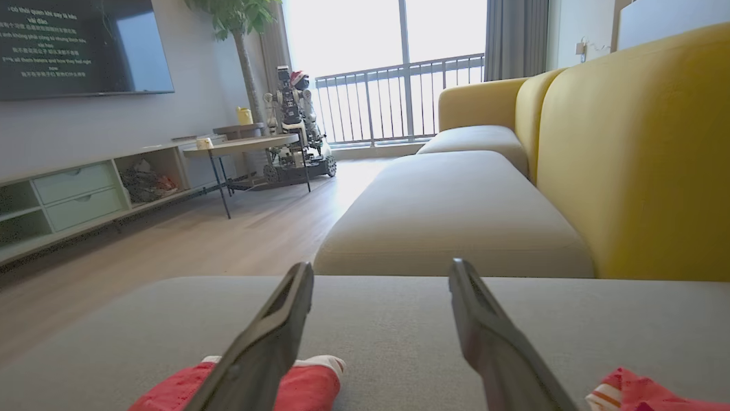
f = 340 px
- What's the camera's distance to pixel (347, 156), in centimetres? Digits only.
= 420.3
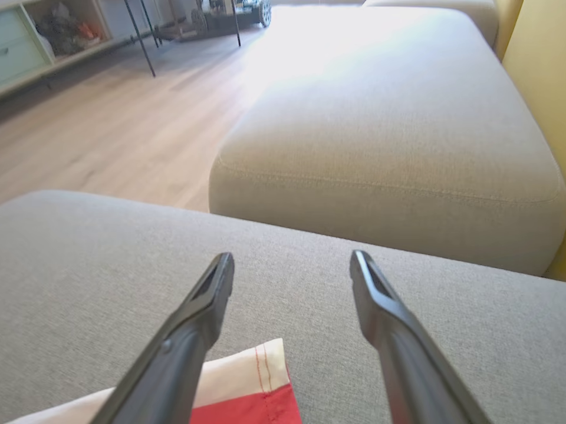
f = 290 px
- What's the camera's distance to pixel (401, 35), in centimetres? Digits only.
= 82.2
